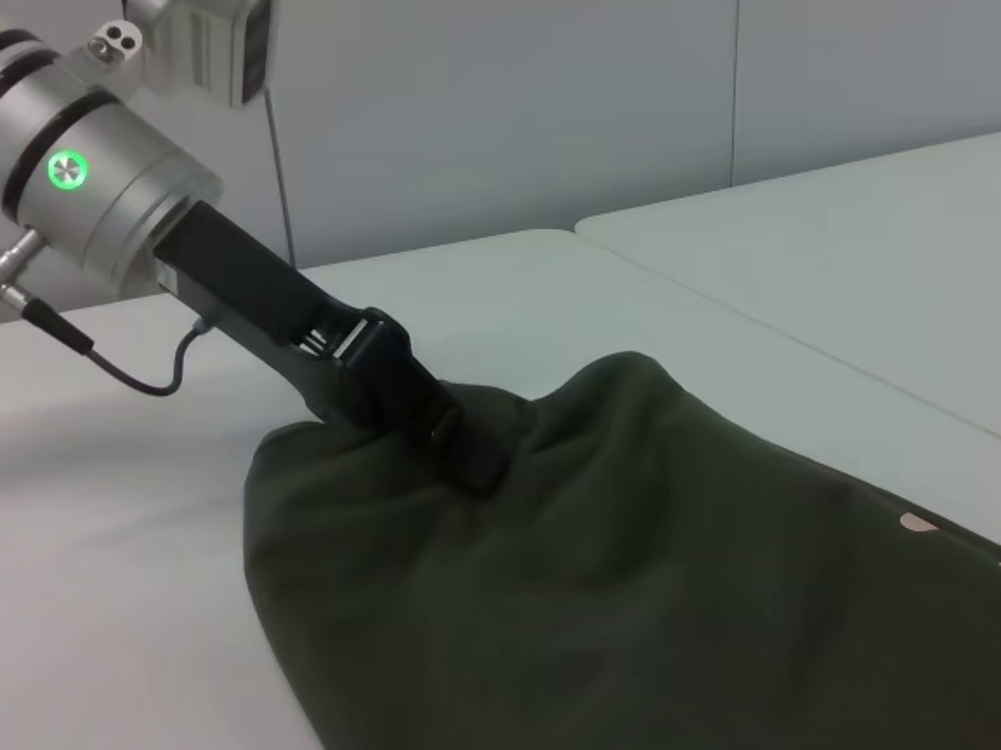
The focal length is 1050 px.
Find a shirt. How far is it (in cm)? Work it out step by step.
Location: (694, 613)
Edges: (245, 551), (982, 551)
Span in pixels = 982 - 245 = 737 px
True span ≈ 28.0 cm
Depth = focal length * true span / span in pixels = 1050 * 28.0 / 737 = 39.9 cm
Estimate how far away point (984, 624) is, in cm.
35.7
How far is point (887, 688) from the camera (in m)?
0.332
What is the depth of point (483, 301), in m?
0.685
